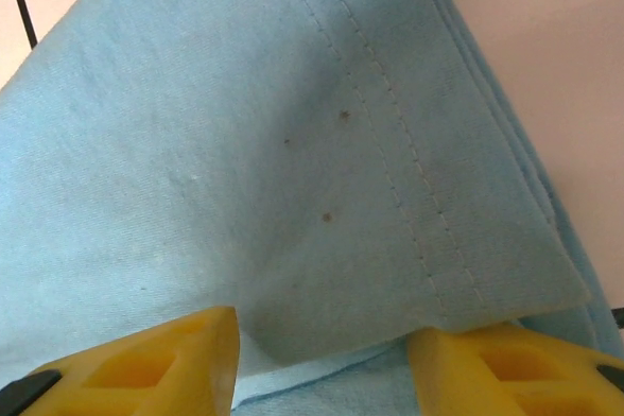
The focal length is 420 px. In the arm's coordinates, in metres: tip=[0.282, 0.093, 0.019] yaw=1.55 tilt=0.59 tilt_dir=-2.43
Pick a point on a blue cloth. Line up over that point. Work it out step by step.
Blue cloth: pixel (264, 124)
Spot straight below the gripper: (333, 317)
Gap right in the picture ~ -0.018 m
Gap up in the picture ~ 0.046 m
Picture right, in the arm's axes = (cos(yaw), sin(yaw)) = (cos(1.55), sin(1.55)) = (0.021, 1.000)
Picture up, in the arm's axes = (-sin(yaw), cos(yaw)) = (-1.000, 0.021)
Move = gap right * picture right + gap up * picture up = -0.018 * (0.021, 1.000) + 0.046 * (-1.000, 0.021) = (-0.046, -0.017) m
Target = tip + move = (0.282, 0.093) + (-0.046, -0.017) = (0.236, 0.076) m
Distance to move = sqrt((-0.046)**2 + (-0.017)**2) = 0.049 m
Already lined up (within 0.02 m)? 0.049 >= 0.02, so no
